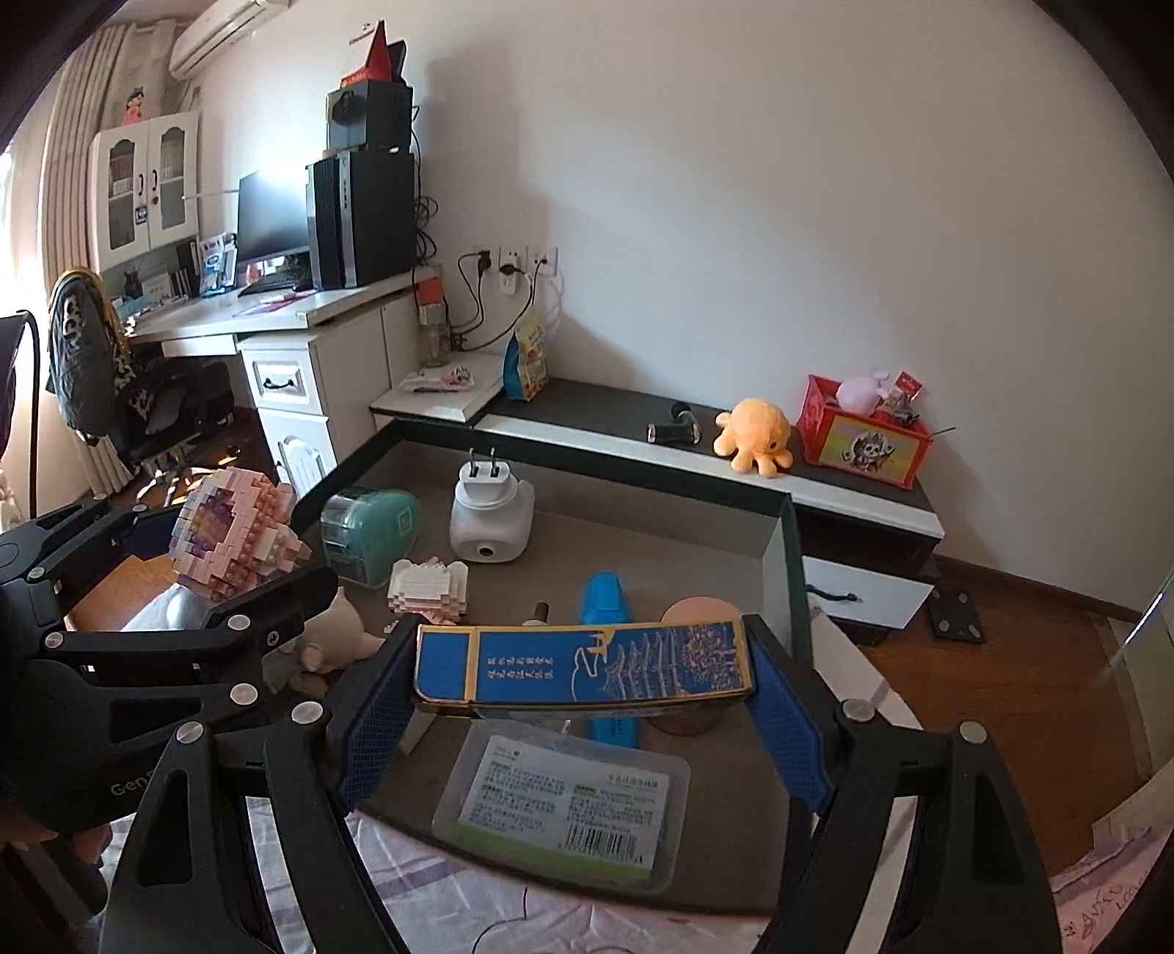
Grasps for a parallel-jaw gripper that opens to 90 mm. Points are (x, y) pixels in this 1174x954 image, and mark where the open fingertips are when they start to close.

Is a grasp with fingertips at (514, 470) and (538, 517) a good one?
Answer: No

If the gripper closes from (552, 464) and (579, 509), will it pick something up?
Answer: No

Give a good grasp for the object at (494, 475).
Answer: [[426, 510], [555, 488]]

